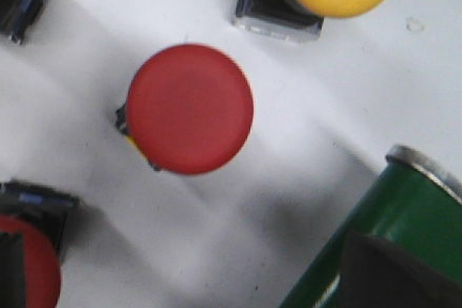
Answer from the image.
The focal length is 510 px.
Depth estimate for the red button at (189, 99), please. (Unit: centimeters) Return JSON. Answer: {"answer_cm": 15.0}
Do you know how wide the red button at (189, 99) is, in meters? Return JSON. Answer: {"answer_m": 0.037}
